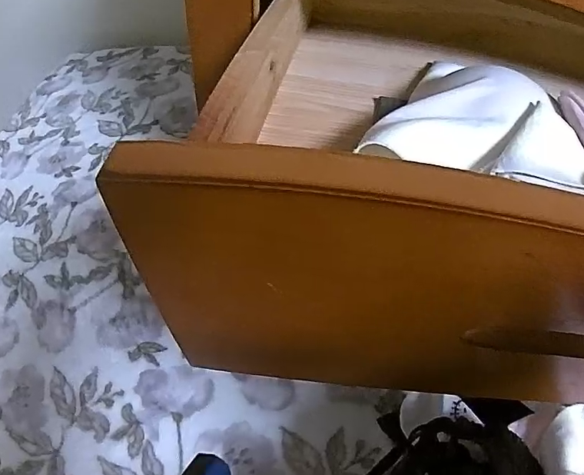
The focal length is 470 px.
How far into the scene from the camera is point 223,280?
178mm

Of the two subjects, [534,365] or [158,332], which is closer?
[534,365]

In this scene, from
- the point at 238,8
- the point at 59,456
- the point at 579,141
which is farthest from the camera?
the point at 59,456

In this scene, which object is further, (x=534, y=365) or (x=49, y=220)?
(x=49, y=220)

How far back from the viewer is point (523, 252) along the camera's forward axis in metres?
0.136

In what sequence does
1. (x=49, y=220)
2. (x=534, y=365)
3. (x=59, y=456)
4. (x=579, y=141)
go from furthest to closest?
(x=49, y=220)
(x=59, y=456)
(x=579, y=141)
(x=534, y=365)

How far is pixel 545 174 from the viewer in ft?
0.660

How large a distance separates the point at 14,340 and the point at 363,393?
1.118 ft

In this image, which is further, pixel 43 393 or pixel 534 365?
pixel 43 393

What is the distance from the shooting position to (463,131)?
225mm

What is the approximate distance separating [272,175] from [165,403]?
0.285 metres

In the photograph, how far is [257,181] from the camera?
0.136 metres

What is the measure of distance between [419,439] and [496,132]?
0.607ft

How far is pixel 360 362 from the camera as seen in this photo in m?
0.216

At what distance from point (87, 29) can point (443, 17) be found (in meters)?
0.613

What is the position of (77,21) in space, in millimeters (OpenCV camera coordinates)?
(-384, -377, 690)

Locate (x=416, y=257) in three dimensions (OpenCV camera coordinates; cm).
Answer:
(4.0, 0.6, 14.9)

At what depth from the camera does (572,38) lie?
13.35 inches

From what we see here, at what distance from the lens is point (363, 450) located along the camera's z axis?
32.8 centimetres

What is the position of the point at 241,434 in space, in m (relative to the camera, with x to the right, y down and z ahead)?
(-0.044, 0.148, 0.340)

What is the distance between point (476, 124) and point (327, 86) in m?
0.128

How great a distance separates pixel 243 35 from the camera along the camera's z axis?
0.967ft

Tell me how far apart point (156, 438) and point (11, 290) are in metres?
0.239
